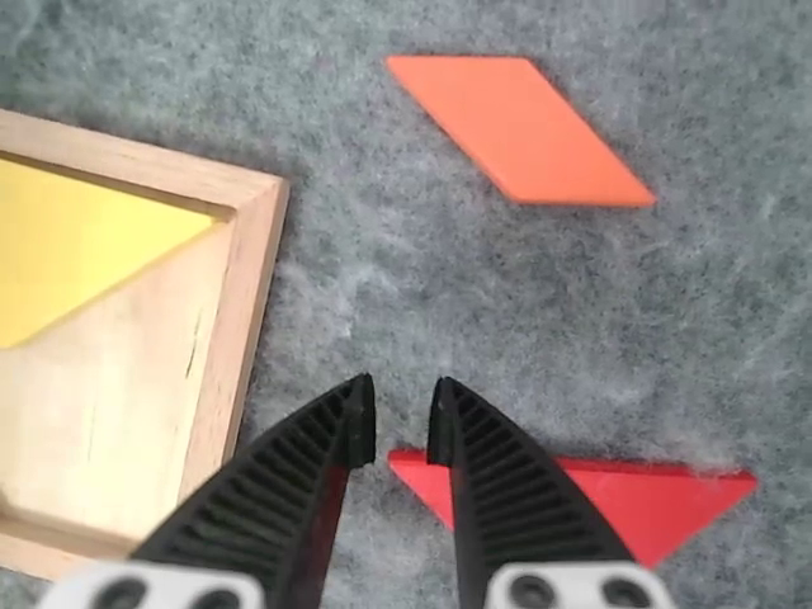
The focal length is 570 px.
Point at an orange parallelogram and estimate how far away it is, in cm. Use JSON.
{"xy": [522, 127], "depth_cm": 14.3}
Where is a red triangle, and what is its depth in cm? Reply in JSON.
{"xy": [635, 501], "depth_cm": 15.0}
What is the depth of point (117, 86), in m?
0.16
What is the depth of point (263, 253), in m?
0.15
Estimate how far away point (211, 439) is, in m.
0.15
